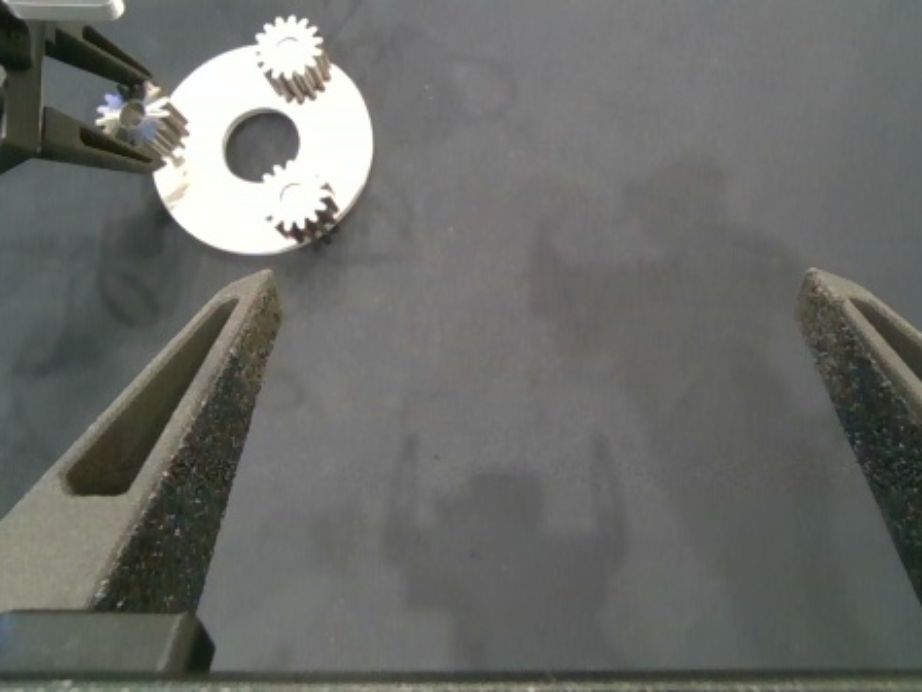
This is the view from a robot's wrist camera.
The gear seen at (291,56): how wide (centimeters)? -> Roughly 3.8 cm
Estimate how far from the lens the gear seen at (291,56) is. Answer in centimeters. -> Roughly 39.2 cm
